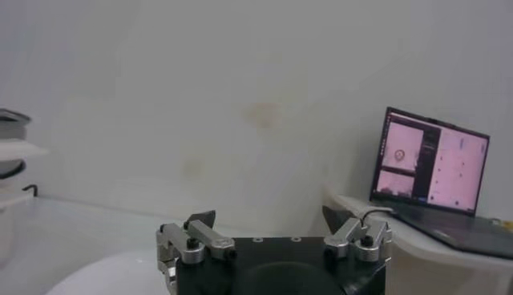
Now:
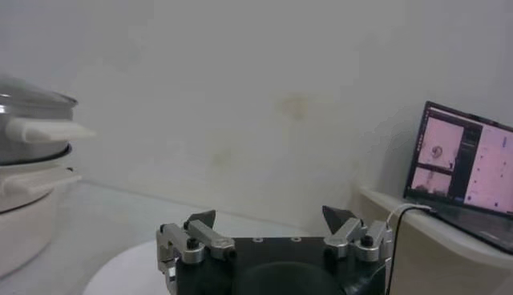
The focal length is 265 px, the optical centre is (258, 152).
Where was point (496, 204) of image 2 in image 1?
[457, 202]
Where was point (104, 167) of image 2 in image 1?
[71, 181]
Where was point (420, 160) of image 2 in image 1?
[384, 163]
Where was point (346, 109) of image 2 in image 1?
[313, 116]
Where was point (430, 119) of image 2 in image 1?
[391, 123]
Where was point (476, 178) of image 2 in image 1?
[437, 178]
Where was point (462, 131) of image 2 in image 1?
[422, 135]
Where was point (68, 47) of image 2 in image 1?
[29, 62]
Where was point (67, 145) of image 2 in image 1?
[20, 164]
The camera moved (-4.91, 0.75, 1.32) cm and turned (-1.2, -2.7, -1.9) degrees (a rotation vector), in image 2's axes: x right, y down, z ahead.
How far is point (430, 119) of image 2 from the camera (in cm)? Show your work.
Same point in image 1: (391, 123)
Lens distortion: small
Without the rotation = (391, 123) rotated by (1.2, 2.7, 1.9) degrees = (408, 121)
Shift in x = 408 - 430 = -22 px
Pixels from centre = 408 - 258 = 150 px
Depth = (focal length * move right - pixels from centre * move ahead) / shift = (265 * (-4.91) - 150 * 1.32) / (-22) = (-1301.15 - 198) / (-22) = -1499.15 / (-22) = 68.1 cm
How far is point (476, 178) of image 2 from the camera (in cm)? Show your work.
Same point in image 1: (437, 178)
Lens distortion: small
Without the rotation = (437, 178) rotated by (1.2, 2.7, 1.9) degrees = (454, 180)
Shift in x = 454 - 476 = -22 px
Pixels from centre = 454 - 258 = 196 px
Depth = (focal length * move right - pixels from centre * move ahead) / shift = (265 * (-4.91) - 196 * 1.32) / (-22) = (-1301.15 - 258.72) / (-22) = -1559.87 / (-22) = 70.9 cm
